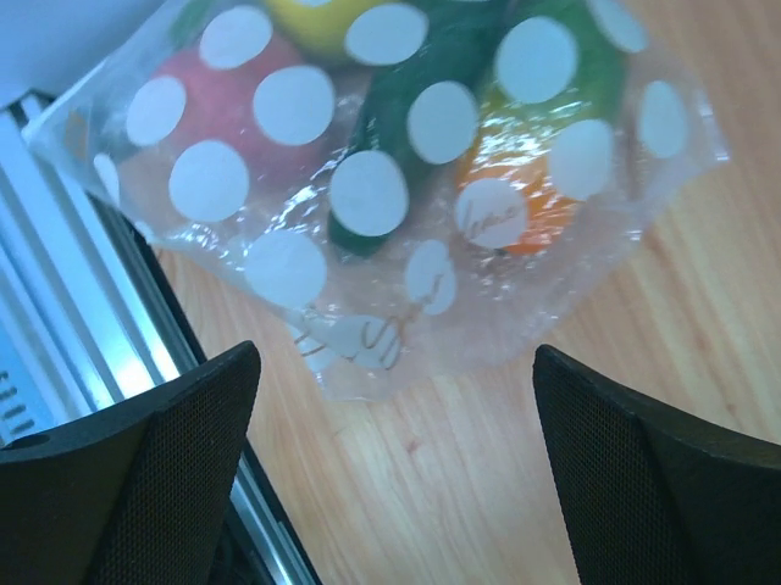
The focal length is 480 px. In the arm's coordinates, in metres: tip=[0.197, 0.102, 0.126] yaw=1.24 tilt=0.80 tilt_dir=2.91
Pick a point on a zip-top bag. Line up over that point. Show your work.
Zip-top bag: at (513, 306)
Where the gripper would land: (418, 320)
Offset right in the picture ~ 0.051 m
Offset up in the picture ~ 0.009 m
Picture right, in the arm's axes = (cos(yaw), sin(yaw)) = (cos(1.24), sin(1.24)) = (0.325, 0.946)
Picture up, in the arm's axes = (-sin(yaw), cos(yaw)) = (-0.946, 0.325)
Move = offset right * picture right + offset up * picture up = 0.051 * (0.325, 0.946) + 0.009 * (-0.946, 0.325) = (0.008, 0.051) m
New position = tip + move = (0.197, 0.102) + (0.008, 0.051) = (0.205, 0.153) m
Length of the move = sqrt(0.008**2 + 0.051**2) = 0.052 m
Lined up to begin with (within 0.02 m)? 0.052 >= 0.02, so no
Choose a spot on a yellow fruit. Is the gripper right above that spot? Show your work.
Yellow fruit: at (305, 18)
Where the gripper would land: (418, 320)
Offset right in the picture ~ -0.038 m
Offset up in the picture ~ 0.122 m
Picture right, in the arm's axes = (cos(yaw), sin(yaw)) = (cos(1.24), sin(1.24)) = (0.325, 0.946)
Picture up, in the arm's axes = (-sin(yaw), cos(yaw)) = (-0.946, 0.325)
Move = offset right * picture right + offset up * picture up = -0.038 * (0.325, 0.946) + 0.122 * (-0.946, 0.325) = (-0.128, 0.004) m
New position = tip + move = (0.197, 0.102) + (-0.128, 0.004) = (0.069, 0.106) m
Length of the move = sqrt((-0.128)**2 + 0.004**2) = 0.128 m
Lined up (within 0.02 m)? 0.128 >= 0.02, so no
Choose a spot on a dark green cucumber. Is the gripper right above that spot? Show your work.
Dark green cucumber: at (388, 128)
Where the gripper would land: (418, 320)
Offset right in the picture ~ -0.005 m
Offset up in the picture ~ 0.080 m
Picture right, in the arm's axes = (cos(yaw), sin(yaw)) = (cos(1.24), sin(1.24)) = (0.325, 0.946)
Picture up, in the arm's axes = (-sin(yaw), cos(yaw)) = (-0.946, 0.325)
Move = offset right * picture right + offset up * picture up = -0.005 * (0.325, 0.946) + 0.080 * (-0.946, 0.325) = (-0.077, 0.021) m
New position = tip + move = (0.197, 0.102) + (-0.077, 0.021) = (0.120, 0.123) m
Length of the move = sqrt((-0.077)**2 + 0.021**2) = 0.080 m
Lined up (within 0.02 m)? 0.080 >= 0.02, so no
